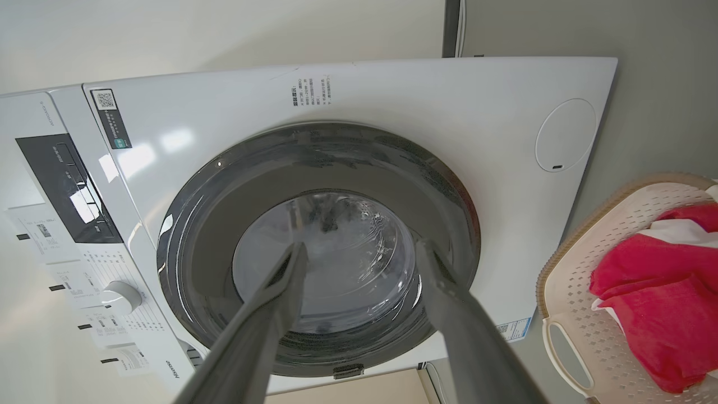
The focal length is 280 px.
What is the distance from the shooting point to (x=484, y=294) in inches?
19.79

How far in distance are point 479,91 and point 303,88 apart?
8.00 inches

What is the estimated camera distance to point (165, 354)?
499mm

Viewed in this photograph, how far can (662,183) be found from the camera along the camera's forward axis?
0.887 feet

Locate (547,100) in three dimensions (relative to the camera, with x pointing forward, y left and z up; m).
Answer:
(0.337, -0.235, 0.124)

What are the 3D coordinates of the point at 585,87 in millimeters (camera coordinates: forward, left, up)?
(334, -283, 142)

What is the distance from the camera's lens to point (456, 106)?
1.067 ft

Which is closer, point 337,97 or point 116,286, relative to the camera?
point 337,97

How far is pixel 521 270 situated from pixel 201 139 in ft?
1.754

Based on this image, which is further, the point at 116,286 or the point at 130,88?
the point at 116,286

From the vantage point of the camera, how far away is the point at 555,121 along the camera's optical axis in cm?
35.1

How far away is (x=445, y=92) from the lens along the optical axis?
31.5cm

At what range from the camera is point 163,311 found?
44.5cm

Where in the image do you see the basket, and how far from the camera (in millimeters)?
(578, 303), 383 millimeters

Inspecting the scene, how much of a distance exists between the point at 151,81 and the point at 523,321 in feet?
2.406

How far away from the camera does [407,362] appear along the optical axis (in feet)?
1.930

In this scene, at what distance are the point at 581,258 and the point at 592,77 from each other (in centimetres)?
22.9
